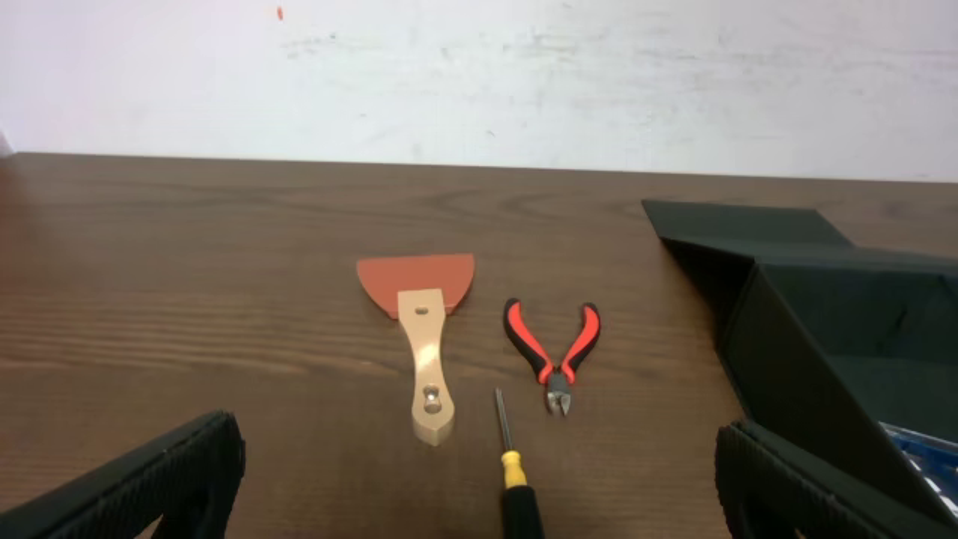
Turned upside down, would this picture show the wooden handle on the gripper's left?
=> no
If the gripper moved sideways into the wooden handle, which side of the gripper, left or right, would lead into the contact, as the camera sees it?
=> left
